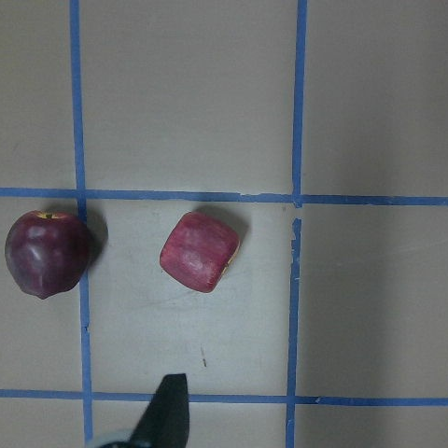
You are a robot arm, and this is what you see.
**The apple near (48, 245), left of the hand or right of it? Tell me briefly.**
To grasp the apple near (48, 245), the jaws have to slide left.

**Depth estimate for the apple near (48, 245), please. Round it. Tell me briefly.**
The distance from the camera to the apple near (48, 245) is 17 inches.

